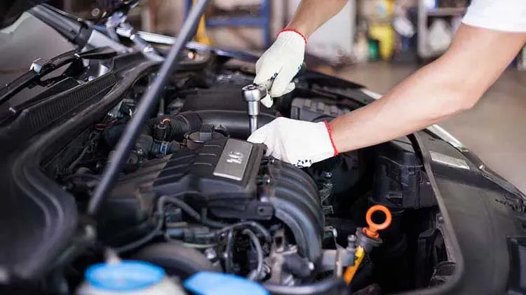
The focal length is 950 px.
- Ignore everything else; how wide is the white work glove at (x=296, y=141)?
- Approx. 9 centimeters
